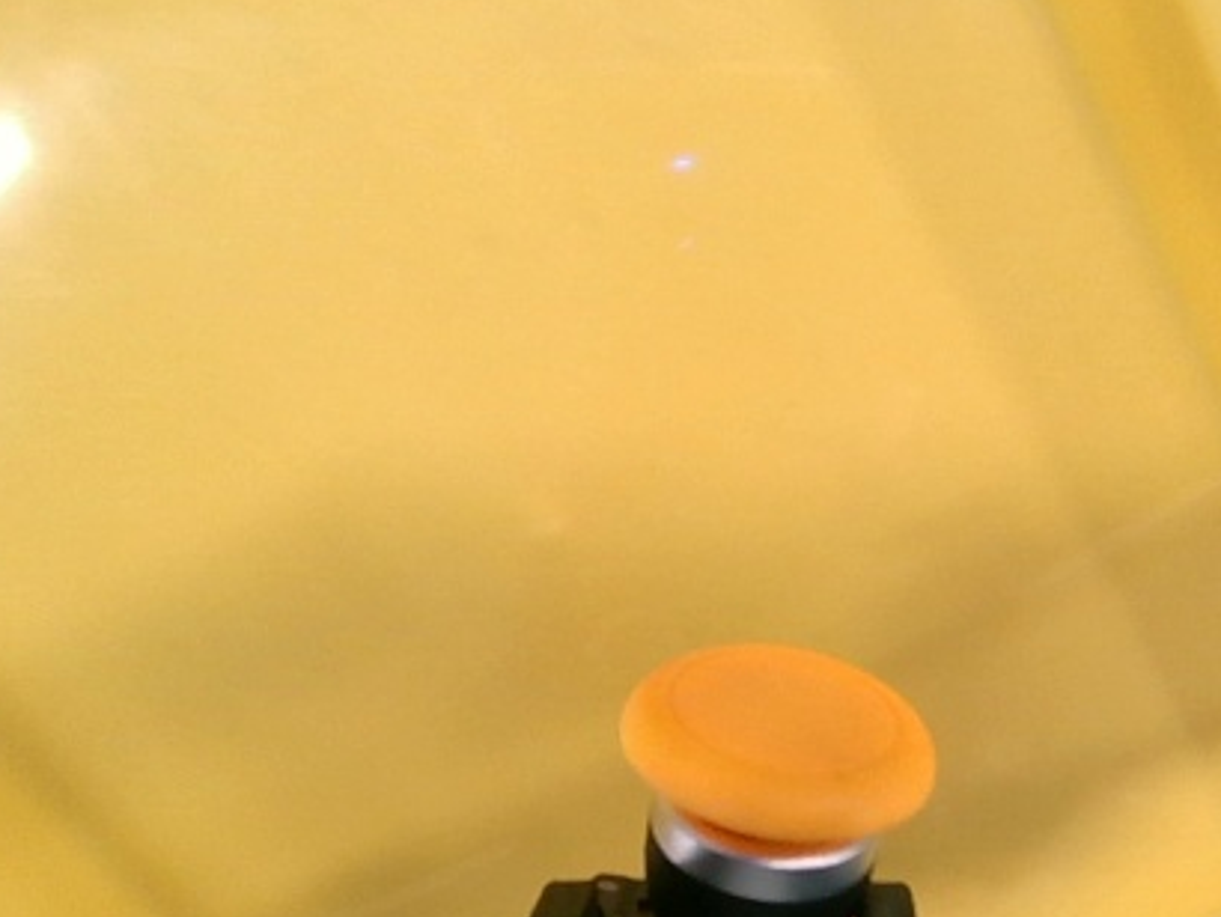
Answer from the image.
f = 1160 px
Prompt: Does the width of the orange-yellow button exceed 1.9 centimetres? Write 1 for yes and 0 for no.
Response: 1

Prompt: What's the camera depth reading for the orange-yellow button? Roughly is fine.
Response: 14 centimetres

